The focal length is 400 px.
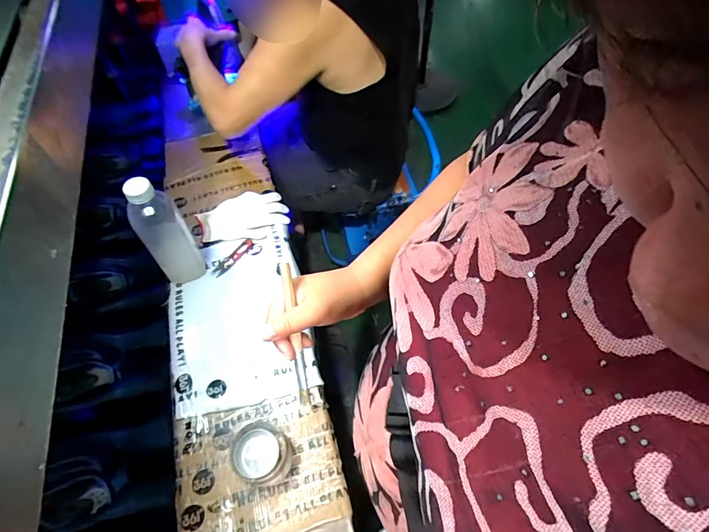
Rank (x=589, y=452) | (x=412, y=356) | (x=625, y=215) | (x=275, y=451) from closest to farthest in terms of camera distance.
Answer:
(x=589, y=452) → (x=625, y=215) → (x=412, y=356) → (x=275, y=451)

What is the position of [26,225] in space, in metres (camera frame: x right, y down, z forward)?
(-0.316, -0.039, 0.388)

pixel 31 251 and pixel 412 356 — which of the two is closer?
pixel 412 356

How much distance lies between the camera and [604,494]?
0.168 meters

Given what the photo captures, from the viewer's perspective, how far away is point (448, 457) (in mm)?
233

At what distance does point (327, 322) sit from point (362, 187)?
31.29 inches

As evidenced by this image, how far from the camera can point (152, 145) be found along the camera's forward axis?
45.24 inches

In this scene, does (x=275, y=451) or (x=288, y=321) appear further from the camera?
(x=275, y=451)

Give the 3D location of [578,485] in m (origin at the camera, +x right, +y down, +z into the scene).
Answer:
(0.097, 0.095, 0.175)

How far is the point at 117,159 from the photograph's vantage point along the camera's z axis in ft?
3.510

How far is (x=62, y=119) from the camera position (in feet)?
1.817

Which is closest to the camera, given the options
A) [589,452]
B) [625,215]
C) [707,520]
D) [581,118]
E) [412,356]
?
[707,520]

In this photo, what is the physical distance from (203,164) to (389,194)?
54.2cm

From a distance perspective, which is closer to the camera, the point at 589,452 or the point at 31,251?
the point at 589,452

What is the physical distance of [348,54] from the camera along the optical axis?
0.802 m

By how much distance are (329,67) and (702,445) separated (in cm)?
85.4

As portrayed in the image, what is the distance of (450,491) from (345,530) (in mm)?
442

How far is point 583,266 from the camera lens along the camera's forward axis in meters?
0.208

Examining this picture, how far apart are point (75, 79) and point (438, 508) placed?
761 mm

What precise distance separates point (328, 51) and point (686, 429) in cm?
82.9

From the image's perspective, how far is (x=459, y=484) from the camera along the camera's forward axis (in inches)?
8.83

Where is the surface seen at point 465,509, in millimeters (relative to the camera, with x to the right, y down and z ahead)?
(59, 131, 217)

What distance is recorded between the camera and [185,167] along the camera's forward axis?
101.3cm
